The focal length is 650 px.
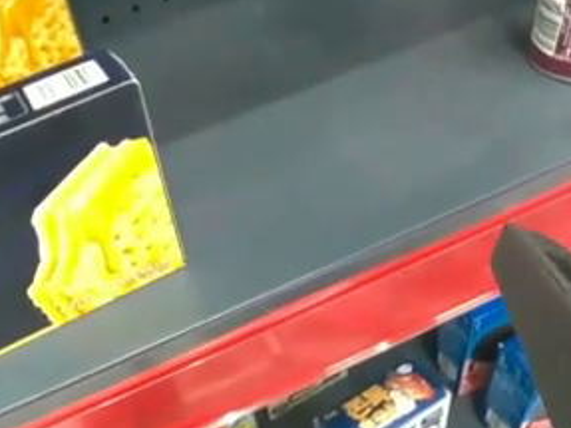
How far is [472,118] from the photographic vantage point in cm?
40.5

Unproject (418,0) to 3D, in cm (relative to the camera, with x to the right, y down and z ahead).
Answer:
(9.3, -15.2, 50.4)

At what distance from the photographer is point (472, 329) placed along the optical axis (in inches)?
25.77

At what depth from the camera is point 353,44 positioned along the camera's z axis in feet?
1.544

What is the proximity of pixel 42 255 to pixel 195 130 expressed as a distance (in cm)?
16.5

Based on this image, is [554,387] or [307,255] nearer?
[554,387]

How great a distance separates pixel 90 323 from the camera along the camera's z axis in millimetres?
300

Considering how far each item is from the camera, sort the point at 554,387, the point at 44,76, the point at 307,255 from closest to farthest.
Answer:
the point at 554,387
the point at 44,76
the point at 307,255

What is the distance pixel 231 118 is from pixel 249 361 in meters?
0.177

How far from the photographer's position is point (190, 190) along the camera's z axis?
0.373 m

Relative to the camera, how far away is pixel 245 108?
42.7cm

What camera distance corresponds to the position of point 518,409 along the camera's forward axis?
62.8 cm

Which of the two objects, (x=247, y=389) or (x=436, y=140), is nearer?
(x=247, y=389)

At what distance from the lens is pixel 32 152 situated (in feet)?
0.808

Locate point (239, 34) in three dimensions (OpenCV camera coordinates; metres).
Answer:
(-0.036, -0.130, 0.490)

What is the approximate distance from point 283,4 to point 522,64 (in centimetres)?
17.8

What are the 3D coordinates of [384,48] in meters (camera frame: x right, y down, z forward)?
(0.064, -0.110, 0.466)

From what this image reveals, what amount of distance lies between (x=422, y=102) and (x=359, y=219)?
11.0 cm

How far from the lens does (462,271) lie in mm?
346

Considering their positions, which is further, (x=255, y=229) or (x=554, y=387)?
(x=255, y=229)

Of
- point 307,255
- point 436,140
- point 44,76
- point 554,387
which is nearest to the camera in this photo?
point 554,387

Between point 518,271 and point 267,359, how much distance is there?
0.638ft

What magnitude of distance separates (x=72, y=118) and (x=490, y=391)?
21.30 inches
